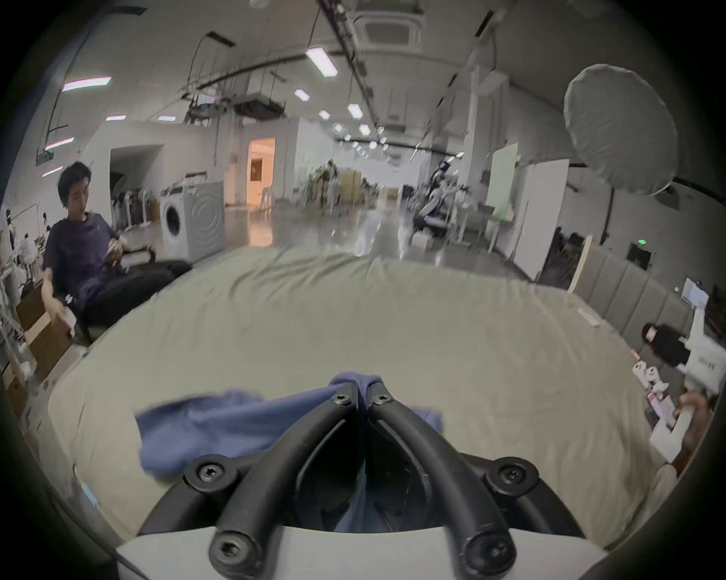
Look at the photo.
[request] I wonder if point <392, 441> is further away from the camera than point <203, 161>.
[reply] no
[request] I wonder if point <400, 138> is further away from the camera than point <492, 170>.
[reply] yes
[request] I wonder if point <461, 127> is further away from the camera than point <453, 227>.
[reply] yes
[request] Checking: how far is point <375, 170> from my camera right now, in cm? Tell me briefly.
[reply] Roughly 652 cm from the viewpoint.
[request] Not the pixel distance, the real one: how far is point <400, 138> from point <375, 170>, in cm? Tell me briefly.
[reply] I get 149 cm.
